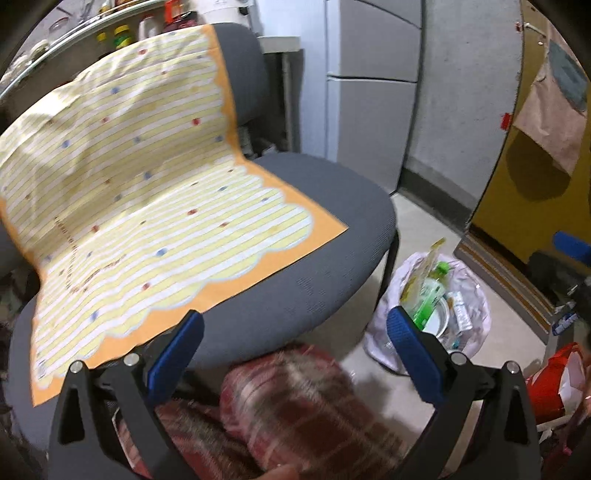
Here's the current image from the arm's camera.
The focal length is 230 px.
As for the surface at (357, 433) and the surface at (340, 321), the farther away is the surface at (340, 321).
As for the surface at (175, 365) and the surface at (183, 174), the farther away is the surface at (183, 174).
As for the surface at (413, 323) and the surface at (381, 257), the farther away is the surface at (381, 257).
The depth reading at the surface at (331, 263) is 26 cm.
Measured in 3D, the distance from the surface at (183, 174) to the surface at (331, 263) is 37 cm.
